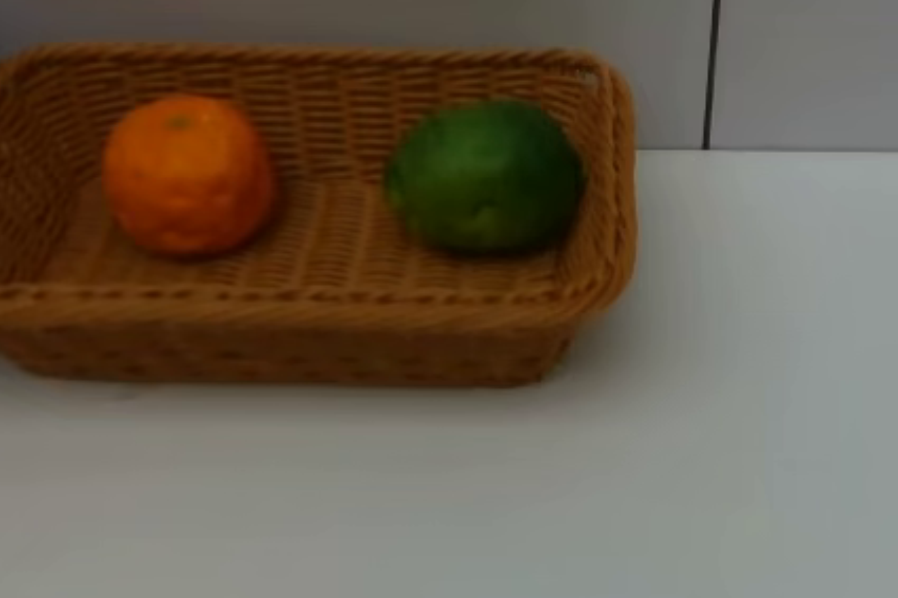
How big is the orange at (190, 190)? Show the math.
Real span ≈ 7.1 cm
Edge pixels: (190, 96), (190, 254)
Span in the image = 254 - 96 = 158 px
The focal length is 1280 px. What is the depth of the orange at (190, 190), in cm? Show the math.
Depth = focal length × real span / span in the image = 1280 × 7.1 / 158 = 57.5 cm
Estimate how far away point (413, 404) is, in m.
0.54
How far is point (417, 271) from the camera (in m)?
0.59
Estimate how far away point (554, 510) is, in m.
0.50
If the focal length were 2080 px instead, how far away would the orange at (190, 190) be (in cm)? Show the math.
Depth = focal length × real span / span in the image = 2080 × 7.1 / 158 = 93.5 cm
